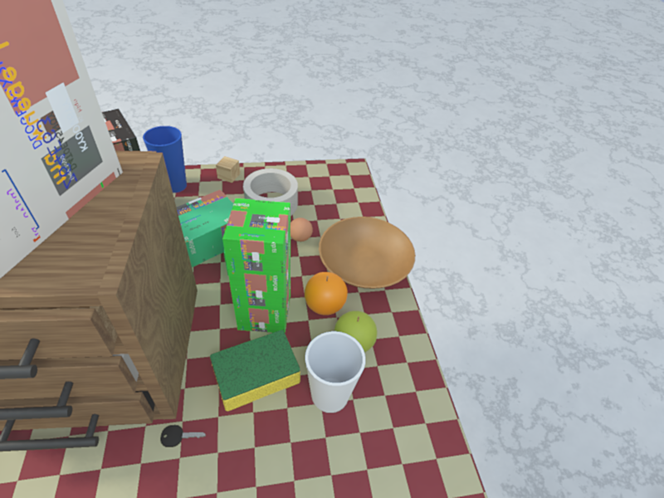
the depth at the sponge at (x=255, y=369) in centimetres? 56.8 centimetres.
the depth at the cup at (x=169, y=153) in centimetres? 78.2 centimetres.
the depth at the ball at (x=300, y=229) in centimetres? 75.6 centimetres.
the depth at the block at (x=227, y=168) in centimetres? 86.6 centimetres.
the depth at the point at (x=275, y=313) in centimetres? 61.5 centimetres.
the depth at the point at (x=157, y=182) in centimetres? 48.6 centimetres.
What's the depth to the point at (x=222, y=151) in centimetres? 225.6 centimetres.
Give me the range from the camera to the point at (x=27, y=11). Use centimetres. 32.8 centimetres.
